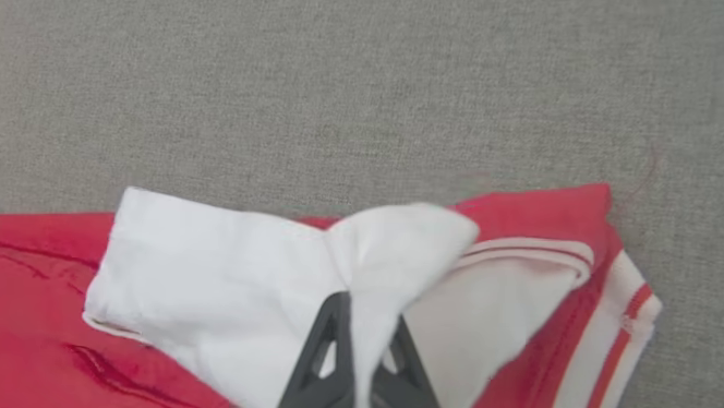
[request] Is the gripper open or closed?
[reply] Closed on white fabric.
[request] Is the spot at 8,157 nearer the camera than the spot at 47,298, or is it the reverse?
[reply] spot at 47,298
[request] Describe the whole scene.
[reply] A red and white garment lies on a grey, fabric-like surface. A black gripper at the bottom of the view is pinching a fold of the white fabric. Red and white striped trim shows on the right.
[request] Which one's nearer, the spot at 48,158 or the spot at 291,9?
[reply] spot at 291,9
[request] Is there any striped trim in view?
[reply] Yes, there is red and white striped trim on the right side.
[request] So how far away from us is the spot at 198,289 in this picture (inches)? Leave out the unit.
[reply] 5.4
